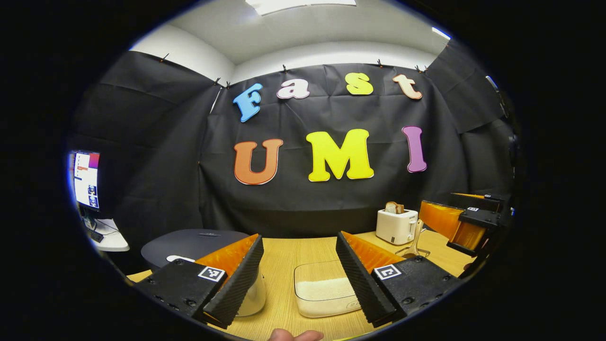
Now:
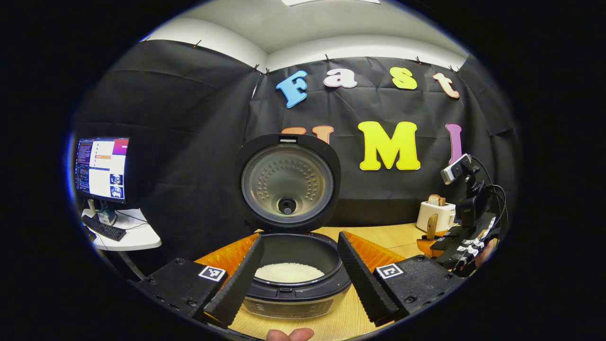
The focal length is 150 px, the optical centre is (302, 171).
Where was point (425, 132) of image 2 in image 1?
[379, 138]
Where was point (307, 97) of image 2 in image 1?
[260, 111]
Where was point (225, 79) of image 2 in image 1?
[186, 94]
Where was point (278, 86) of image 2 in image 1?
[235, 100]
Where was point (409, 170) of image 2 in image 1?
[361, 178]
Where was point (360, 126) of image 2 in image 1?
[308, 137]
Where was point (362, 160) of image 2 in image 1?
[311, 171]
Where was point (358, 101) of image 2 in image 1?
[308, 111]
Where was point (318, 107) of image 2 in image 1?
[269, 120]
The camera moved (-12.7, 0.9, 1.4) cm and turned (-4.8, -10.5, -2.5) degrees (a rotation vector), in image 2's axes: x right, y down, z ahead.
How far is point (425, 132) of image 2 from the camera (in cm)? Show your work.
In image 1: (379, 138)
Lens distortion: too large to triangulate
Estimated depth ≈ 58.3 cm
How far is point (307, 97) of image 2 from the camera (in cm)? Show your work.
In image 1: (260, 111)
Lens distortion: too large to triangulate
Estimated depth ≈ 88.6 cm
